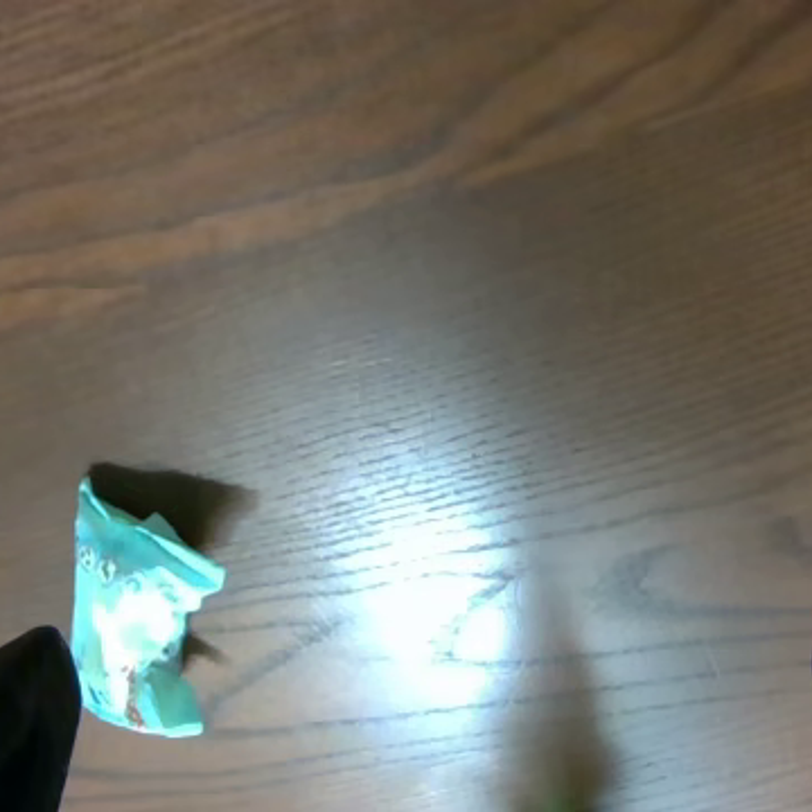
Operator: If the camera turned away from the teal packet located at (147, 578) by mistake, from which edge of the view would the teal packet located at (147, 578) leave, left or right?
Robot: left
Operator: Which side of the frame, left or right, holds the teal packet located at (147, 578)?
Robot: left
